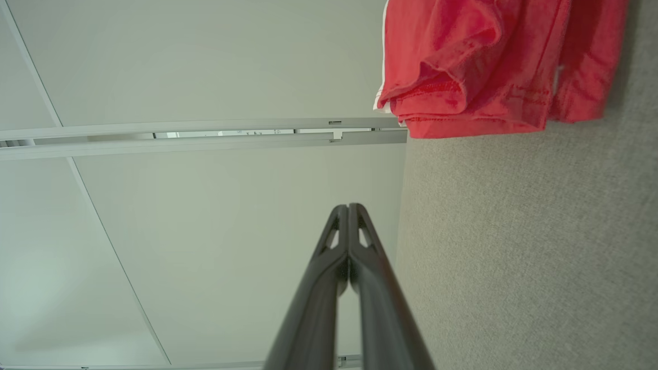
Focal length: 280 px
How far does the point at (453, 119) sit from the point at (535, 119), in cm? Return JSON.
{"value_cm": 4.3}

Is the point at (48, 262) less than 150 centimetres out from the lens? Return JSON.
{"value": true}

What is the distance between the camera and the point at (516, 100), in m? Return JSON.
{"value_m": 0.132}

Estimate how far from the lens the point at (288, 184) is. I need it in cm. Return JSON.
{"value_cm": 82.4}

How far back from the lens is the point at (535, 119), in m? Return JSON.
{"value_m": 0.133}

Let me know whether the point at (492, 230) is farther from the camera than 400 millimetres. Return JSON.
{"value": false}

